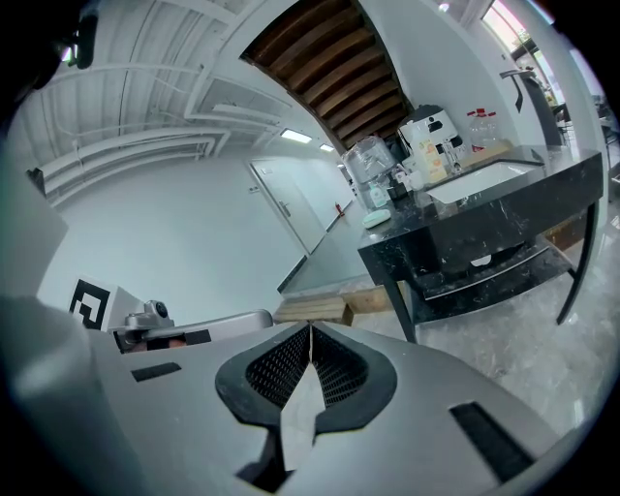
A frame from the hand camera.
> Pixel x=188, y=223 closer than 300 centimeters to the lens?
Yes.
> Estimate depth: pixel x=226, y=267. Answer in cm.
Around 151.5 centimeters.
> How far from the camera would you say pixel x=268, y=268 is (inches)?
Around 76.0 inches.
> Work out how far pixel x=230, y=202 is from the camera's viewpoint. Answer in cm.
Around 176.6 centimeters.
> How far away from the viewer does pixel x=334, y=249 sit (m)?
Around 2.207 meters.
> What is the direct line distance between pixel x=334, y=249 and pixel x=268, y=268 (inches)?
Around 39.6 inches.
